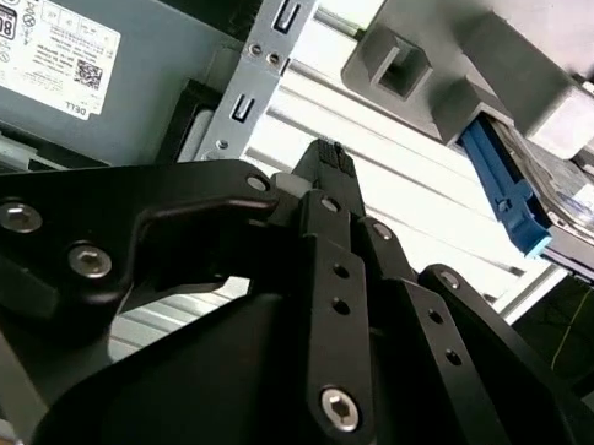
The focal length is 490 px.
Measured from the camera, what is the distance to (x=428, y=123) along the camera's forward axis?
36.4 cm

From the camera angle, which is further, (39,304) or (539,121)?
(539,121)

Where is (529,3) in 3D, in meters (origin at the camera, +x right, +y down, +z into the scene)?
(0.150, -0.142, 0.306)

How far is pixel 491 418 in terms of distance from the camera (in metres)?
0.08

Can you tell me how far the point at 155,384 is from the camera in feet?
0.21

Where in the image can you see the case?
[275,37]

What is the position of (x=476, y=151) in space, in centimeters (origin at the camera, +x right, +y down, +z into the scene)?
(11.3, -4.5, 30.2)

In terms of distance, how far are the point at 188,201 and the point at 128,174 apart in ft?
0.04

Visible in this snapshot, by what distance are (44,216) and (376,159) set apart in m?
0.33

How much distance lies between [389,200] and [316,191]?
0.988 feet

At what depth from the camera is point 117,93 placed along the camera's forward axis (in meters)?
0.20

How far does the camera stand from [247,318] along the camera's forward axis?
0.275 ft

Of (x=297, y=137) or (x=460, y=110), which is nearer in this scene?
(x=460, y=110)

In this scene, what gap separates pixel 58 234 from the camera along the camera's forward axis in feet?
0.24

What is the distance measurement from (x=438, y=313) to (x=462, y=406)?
2.6cm

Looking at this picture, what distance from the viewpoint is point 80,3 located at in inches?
6.89

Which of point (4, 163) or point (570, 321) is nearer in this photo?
point (4, 163)

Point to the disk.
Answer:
(568, 210)

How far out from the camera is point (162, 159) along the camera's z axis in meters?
0.20
